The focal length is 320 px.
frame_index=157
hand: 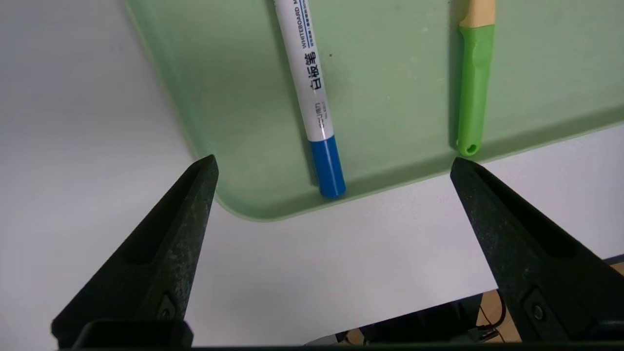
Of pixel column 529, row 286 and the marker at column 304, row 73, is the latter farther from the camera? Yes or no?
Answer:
Yes.
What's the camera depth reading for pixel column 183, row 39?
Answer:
16.0 centimetres or so.
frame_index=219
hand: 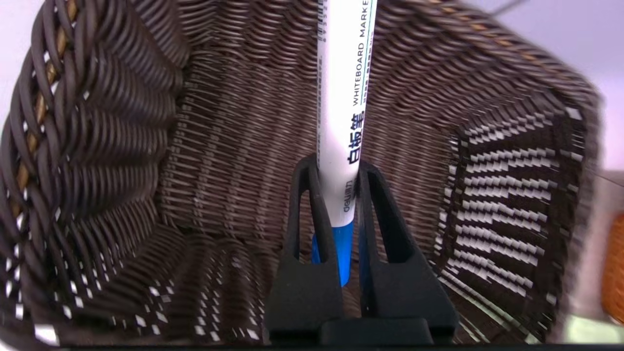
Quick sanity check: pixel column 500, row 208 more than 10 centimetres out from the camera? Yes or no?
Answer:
Yes.
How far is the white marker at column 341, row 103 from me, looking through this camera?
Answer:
10.5 centimetres from the camera.
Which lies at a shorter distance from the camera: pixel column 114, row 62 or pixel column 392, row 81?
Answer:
I'd say pixel column 114, row 62.
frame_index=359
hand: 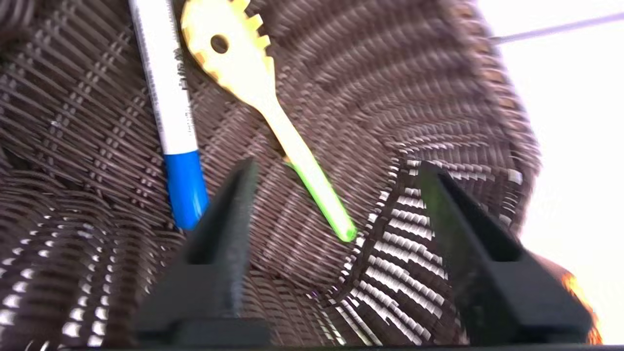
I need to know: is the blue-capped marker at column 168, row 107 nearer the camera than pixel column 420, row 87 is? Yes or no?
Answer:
Yes.
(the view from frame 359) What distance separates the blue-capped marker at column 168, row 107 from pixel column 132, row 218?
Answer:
Approximately 5.9 centimetres.
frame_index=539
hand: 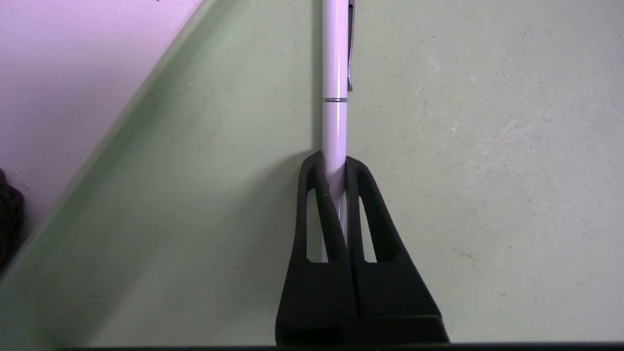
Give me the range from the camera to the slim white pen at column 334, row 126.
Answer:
11.2 centimetres.
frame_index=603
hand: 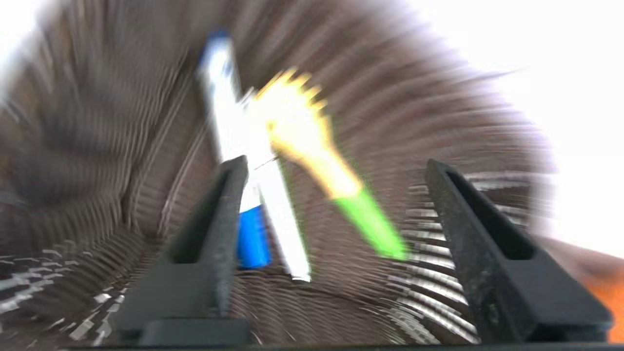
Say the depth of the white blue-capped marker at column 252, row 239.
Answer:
Around 23.7 centimetres.
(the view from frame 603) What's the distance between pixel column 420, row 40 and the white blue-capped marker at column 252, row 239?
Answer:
Best guess: 27.3 centimetres.
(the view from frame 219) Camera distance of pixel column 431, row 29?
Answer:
The depth is 16.9 centimetres.
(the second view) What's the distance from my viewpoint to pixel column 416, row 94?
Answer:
Somewhere near 23.3 centimetres.
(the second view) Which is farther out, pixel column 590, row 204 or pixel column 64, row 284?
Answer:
The more distant is pixel column 590, row 204.
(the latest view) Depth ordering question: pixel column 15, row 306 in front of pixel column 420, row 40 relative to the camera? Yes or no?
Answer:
Yes.
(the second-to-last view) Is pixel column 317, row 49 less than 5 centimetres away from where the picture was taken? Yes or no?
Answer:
No.
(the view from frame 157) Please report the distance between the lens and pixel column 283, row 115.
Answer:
Roughly 18.4 centimetres.
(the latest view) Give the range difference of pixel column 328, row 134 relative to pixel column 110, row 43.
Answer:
It's 7.3 centimetres deeper.
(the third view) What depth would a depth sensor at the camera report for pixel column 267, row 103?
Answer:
Close to 18.6 centimetres.
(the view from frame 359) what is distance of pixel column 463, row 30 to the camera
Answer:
Close to 14.1 centimetres.
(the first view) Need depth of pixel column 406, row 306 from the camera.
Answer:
About 27.0 centimetres.
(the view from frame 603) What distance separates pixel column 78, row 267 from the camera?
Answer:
It's roughly 20.8 centimetres from the lens.
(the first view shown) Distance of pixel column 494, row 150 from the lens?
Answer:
It's about 20.8 centimetres away.
